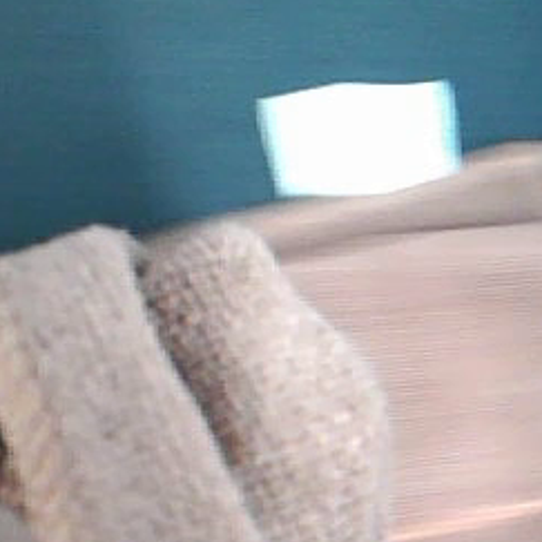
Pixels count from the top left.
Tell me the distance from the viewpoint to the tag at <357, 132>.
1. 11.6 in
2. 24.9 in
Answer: 1.
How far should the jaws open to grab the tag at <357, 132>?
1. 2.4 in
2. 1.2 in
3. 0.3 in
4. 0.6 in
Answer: 2.
